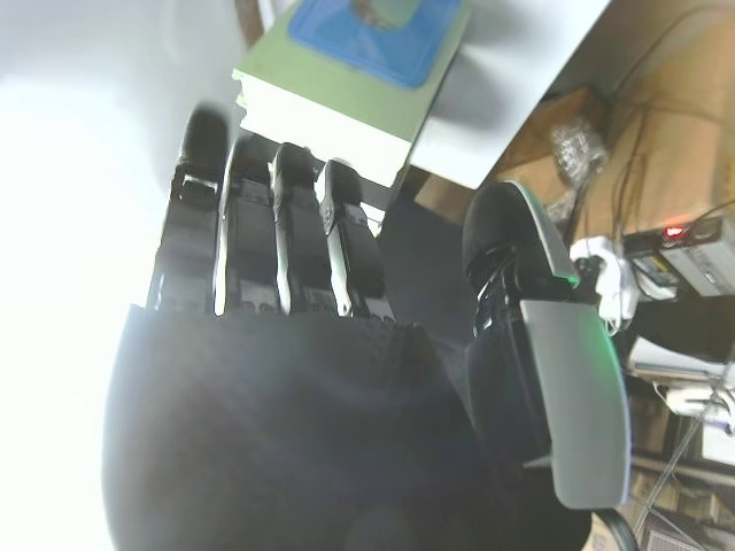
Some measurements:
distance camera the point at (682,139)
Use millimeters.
623 mm

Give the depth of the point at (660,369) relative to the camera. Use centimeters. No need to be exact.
84 cm

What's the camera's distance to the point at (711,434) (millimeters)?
838 mm

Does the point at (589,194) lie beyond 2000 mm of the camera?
no

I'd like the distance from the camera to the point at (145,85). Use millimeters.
389 mm

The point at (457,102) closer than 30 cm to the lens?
no

